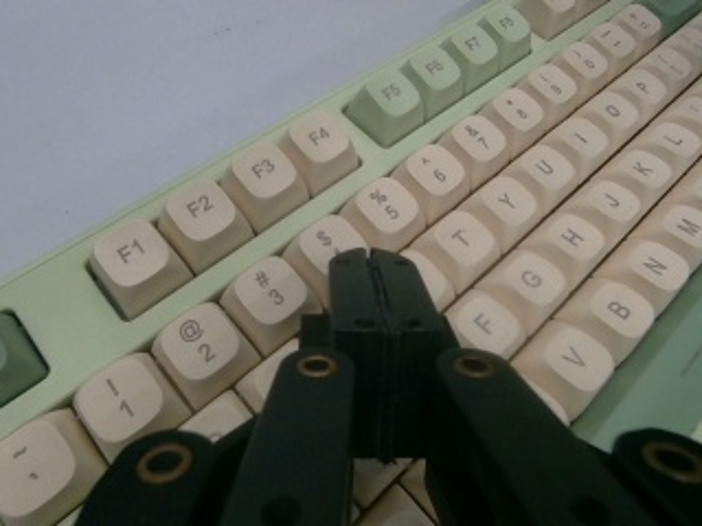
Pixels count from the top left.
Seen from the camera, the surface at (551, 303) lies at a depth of 11.9 centimetres.
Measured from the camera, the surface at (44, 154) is 16.6 centimetres away.
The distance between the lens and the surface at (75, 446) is 8.7 centimetres.
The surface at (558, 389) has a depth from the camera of 10.7 centimetres.
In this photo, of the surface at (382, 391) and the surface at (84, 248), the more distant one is the surface at (84, 248).
